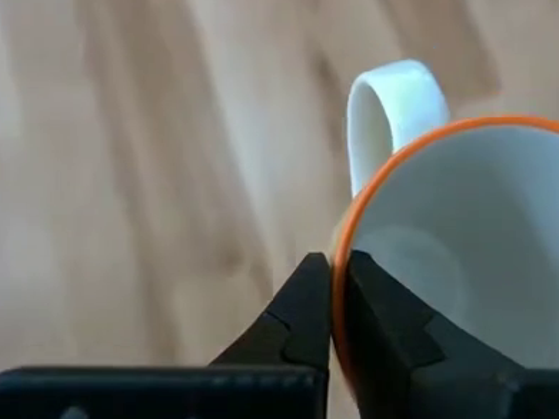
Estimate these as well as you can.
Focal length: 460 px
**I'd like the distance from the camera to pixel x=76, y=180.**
about 21.0 centimeters

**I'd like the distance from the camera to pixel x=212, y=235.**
about 20.7 centimeters

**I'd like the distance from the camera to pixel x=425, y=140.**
about 10.5 centimeters

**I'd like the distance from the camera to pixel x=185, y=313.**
about 20.2 centimeters

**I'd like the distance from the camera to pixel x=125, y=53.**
about 21.8 centimeters

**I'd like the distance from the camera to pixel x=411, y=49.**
about 21.9 centimeters

